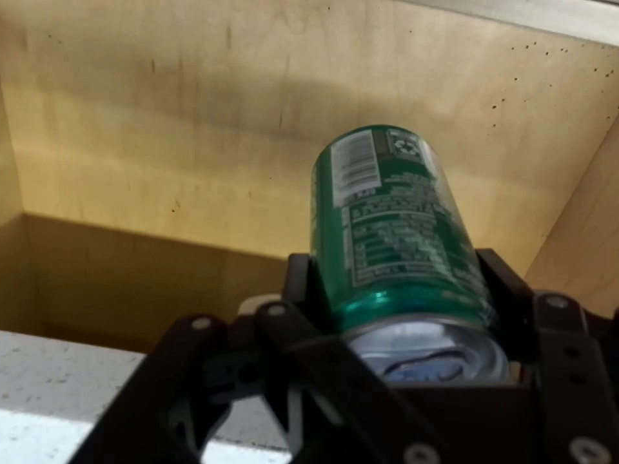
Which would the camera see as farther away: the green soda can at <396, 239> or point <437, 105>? Point <437, 105>.
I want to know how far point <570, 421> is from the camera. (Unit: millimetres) 77mm.
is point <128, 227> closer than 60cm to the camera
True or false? True.
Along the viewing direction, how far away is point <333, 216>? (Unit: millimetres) 154mm.
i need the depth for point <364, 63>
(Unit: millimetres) 243mm.
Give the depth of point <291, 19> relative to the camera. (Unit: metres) 0.233m.
